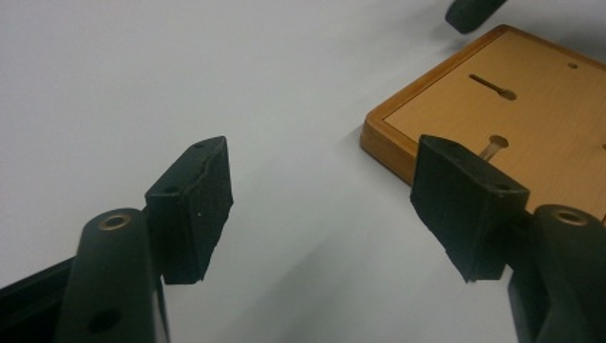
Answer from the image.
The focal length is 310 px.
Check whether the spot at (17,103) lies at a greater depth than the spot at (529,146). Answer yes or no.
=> yes
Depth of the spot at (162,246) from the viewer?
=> Estimated at 7.6cm.
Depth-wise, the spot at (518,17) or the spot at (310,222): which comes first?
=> Pretty sure it's the spot at (310,222).
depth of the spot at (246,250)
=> 15.2cm or so.
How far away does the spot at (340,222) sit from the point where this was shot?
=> Approximately 16.4cm.
